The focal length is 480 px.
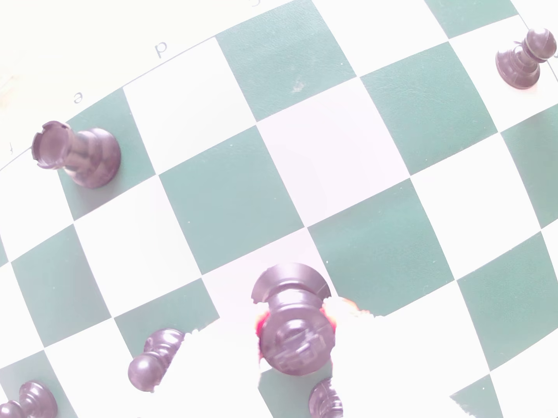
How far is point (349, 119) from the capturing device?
0.501 feet

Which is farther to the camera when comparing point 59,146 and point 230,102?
point 230,102

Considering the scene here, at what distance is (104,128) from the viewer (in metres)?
0.161

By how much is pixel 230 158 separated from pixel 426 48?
3.08 inches

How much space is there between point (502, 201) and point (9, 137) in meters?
0.190

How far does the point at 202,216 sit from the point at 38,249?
0.225ft

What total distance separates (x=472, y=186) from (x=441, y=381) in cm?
6.7

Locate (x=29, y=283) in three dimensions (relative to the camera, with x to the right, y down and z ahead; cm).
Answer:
(-9.8, 2.9, 16.2)

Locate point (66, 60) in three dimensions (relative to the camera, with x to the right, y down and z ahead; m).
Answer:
(-0.085, -0.060, 0.166)

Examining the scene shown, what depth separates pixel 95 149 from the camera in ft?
0.479

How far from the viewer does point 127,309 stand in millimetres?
157

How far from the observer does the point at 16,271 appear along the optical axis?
163 mm

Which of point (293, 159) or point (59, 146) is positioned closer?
point (59, 146)

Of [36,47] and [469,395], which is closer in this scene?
[469,395]

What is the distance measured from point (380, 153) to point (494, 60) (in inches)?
2.28

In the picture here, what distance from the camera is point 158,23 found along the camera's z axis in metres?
0.162

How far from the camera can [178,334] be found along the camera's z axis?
0.151m

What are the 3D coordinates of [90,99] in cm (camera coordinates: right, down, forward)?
(-7.1, -4.2, 16.3)

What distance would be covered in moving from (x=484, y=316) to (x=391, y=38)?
10.1cm

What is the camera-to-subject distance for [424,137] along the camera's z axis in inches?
5.90

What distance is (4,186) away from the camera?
0.542 feet
